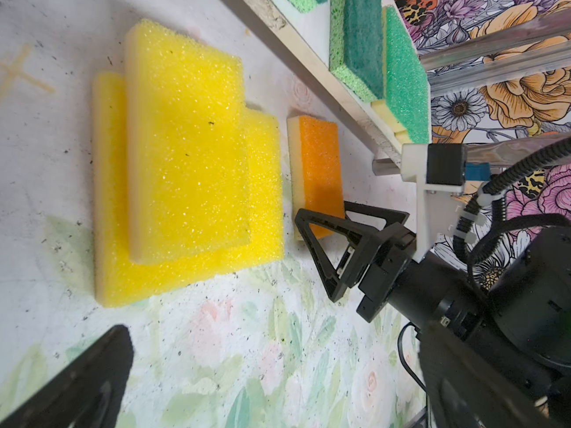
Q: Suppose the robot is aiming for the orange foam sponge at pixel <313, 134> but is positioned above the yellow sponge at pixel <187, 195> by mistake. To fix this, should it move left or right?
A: right
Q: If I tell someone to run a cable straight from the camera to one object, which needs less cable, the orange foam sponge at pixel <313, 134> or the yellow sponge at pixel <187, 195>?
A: the yellow sponge
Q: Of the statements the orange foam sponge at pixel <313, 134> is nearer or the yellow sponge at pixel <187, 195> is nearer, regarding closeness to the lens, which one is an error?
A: the orange foam sponge is nearer
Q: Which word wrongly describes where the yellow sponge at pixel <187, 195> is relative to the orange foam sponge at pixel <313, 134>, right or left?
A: right
